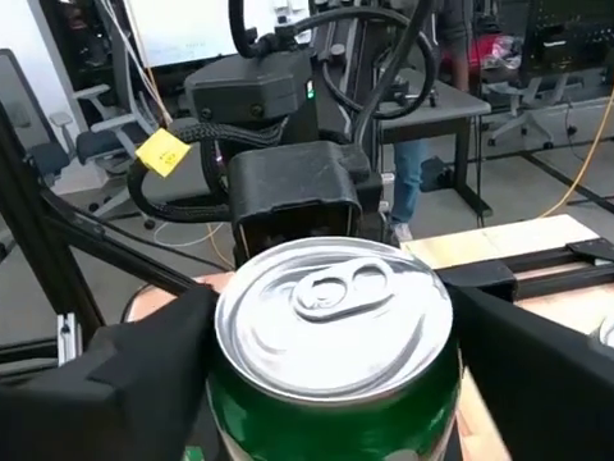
Question: Give the 3D distance separating the point at [168, 73] and the point at [495, 247].
A) 596 centimeters
B) 277 centimeters
Answer: B)

Question: What depth would a depth sensor at the camera report for the point at [198, 23]?
A) 140 centimeters
B) 270 centimeters
Answer: B)

Question: depth of the point at [124, 219]
A) 293 centimeters
B) 179 centimeters
Answer: A)

Question: Roughly how much farther back than the point at [495, 247] is the point at [463, 164]?
A) 347 centimeters
B) 186 centimeters
C) 99 centimeters
D) 650 centimeters
Answer: B)

Question: Is the camera closer to the point at [111, 62] than to the point at [251, 126]?
A) Yes
B) No
Answer: B)

Question: What distance separates the point at [168, 73] from the camera?
A) 150 centimeters
B) 547 centimeters
C) 1043 centimeters
D) 287 centimeters
Answer: D)

Question: What's the straight distance from the point at [111, 62] over to the point at [198, 23]?
A) 306 centimeters
B) 69 centimeters
C) 114 centimeters
D) 187 centimeters
Answer: B)

